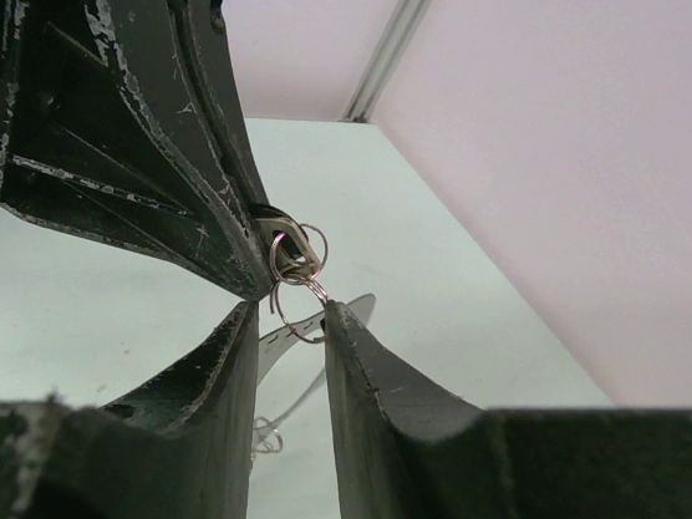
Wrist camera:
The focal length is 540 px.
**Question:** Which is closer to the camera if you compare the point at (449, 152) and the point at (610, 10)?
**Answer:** The point at (610, 10).

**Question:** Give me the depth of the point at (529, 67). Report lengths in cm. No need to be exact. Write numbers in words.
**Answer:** Sixty-nine centimetres.

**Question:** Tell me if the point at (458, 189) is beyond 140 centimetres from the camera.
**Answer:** No.

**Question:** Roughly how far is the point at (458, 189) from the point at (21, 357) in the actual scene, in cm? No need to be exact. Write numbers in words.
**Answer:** Sixty centimetres.

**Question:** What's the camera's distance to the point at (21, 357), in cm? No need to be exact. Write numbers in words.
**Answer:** Thirty-eight centimetres.

